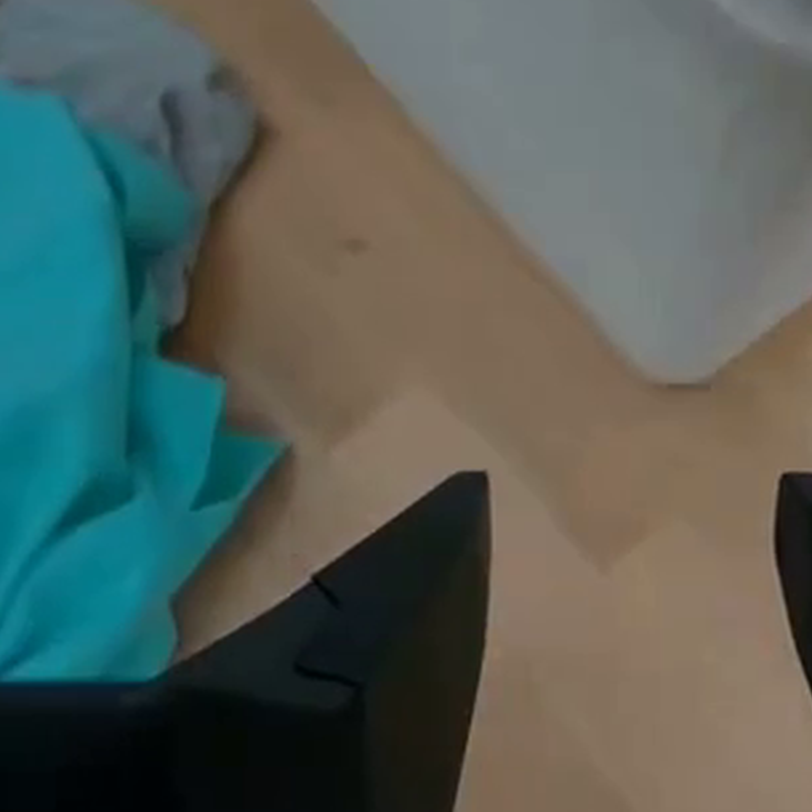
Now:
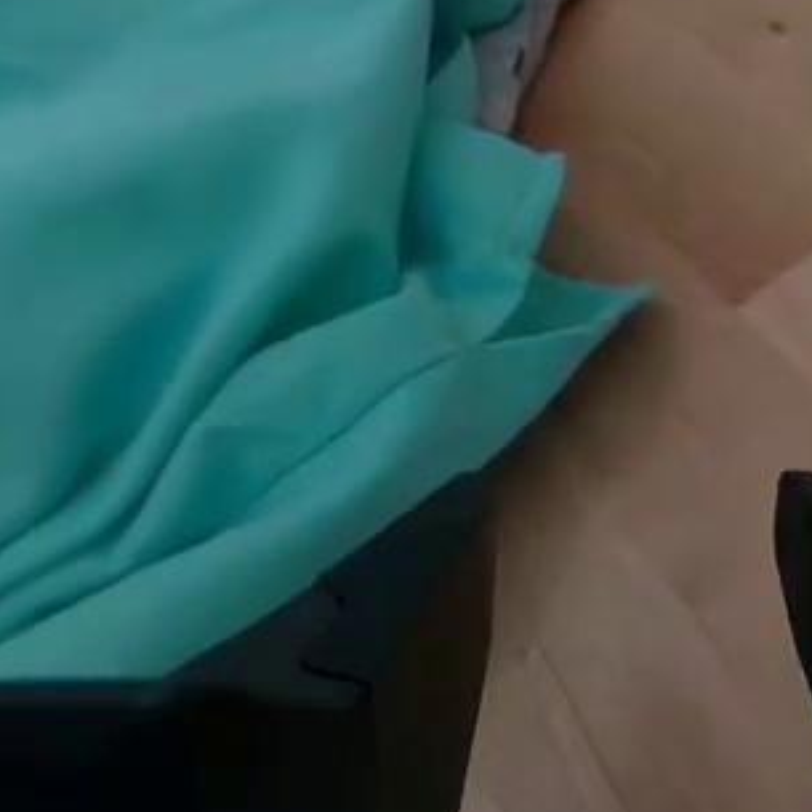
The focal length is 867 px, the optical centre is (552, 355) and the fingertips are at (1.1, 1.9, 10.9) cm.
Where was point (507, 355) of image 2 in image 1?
[205, 517]
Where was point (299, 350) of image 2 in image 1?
[81, 538]
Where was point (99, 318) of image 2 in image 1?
out of view
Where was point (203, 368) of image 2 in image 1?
[24, 556]
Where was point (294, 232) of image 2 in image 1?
[67, 474]
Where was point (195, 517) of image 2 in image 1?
[36, 632]
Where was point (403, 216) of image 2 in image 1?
[127, 434]
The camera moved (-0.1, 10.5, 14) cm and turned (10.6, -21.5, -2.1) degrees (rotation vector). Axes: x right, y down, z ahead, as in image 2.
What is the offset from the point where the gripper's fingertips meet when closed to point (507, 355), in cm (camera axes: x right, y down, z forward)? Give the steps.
Match in image 1: (205, 517)
Lens distortion: small
Corrected for the turn = (205, 517) rotated by (-10.6, 21.5, 2.1) degrees = (532, 666)
Disparity in y = 666 - 355 = 311 px
Pixels from centre = 666 - 355 = 311 px
Depth = (focal length × move down - pixels from centre × move ahead) / disparity = (867 × 10.5 - 311 × 14) / 311 = (9103.5 - 4354) / 311 = 4749.5 / 311 = 15.3 cm
Right of the camera = (x - centre x) × depth / focal length = (507 - 552) × 15.3 / 867 = -0.8 cm
Down from the camera = (y - centre y) × depth / focal length = (355 - 355) × 15.3 / 867 = 0.0 cm
Offset = (right, down, depth) - fingertips = (-0.8, 0.0, 15.3) - (1.1, 1.9, 10.9) = (-1.9, -1.9, 4.4) cm
Would the fingertips close on that exact spot? no
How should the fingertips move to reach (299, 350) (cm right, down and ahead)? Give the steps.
Match in image 1: (81, 538)
Lens distortion: small
Corrected for the turn = (81, 538) rotated by (-10.6, 21.5, 2.1) degrees = (424, 671)
Disparity in y = 671 - 350 = 321 px
Pixels from centre = 671 - 355 = 316 px
Depth = (focal length × move down - pixels from centre × move ahead) / disparity = (867 × 10.5 - 316 × 14) / 321 = (9103.5 - 4424) / 321 = 4679.5 / 321 = 14.6 cm
Right of the camera = (x - centre x) × depth / focal length = (299 - 552) × 14.6 / 867 = -4.3 cm
Down from the camera = (y - centre y) × depth / focal length = (350 - 355) × 14.6 / 867 = -0.1 cm
Offset = (right, down, depth) - fingertips = (-4.3, -0.1, 14.6) - (1.1, 1.9, 10.9) = (-5.4, -2.0, 3.7) cm
Would the fingertips close on that exact spot? no
